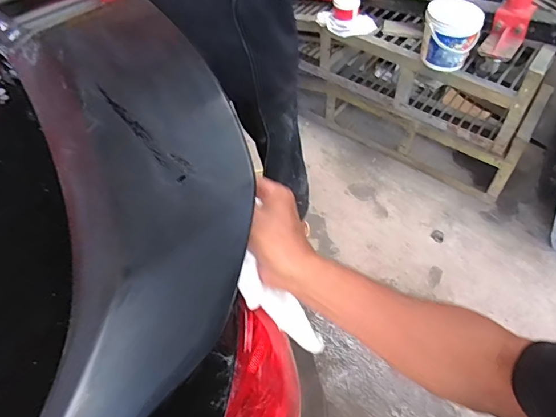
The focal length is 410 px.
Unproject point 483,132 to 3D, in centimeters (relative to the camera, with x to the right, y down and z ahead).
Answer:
(90.3, -33.5, 169.9)

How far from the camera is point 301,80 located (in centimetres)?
191.4

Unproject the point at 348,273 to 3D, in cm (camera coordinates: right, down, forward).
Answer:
(7.0, 6.5, 39.2)

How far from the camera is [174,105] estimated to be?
1.392 feet

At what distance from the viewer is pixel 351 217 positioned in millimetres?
1731

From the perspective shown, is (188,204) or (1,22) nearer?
(188,204)

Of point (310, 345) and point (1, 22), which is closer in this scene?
point (310, 345)

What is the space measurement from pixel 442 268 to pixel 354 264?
355 mm

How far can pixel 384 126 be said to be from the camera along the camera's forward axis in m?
1.979

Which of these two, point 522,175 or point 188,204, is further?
point 522,175

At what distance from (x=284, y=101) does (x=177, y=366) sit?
80.6 centimetres

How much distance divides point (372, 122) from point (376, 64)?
30.9 cm

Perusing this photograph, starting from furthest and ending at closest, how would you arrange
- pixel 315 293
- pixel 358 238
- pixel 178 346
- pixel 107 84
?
pixel 358 238 > pixel 107 84 > pixel 315 293 > pixel 178 346

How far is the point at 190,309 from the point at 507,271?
1539 millimetres

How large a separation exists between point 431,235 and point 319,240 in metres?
0.478

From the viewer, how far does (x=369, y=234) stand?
168.0cm

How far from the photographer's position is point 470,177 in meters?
1.767

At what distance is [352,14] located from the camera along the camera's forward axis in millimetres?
1587

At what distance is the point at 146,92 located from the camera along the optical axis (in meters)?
0.434

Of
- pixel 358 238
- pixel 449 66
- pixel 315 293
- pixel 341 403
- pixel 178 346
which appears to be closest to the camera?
pixel 178 346

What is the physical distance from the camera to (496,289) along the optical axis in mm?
1472

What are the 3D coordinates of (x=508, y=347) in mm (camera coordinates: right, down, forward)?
(210, 127, 343)

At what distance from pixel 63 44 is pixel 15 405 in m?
0.358
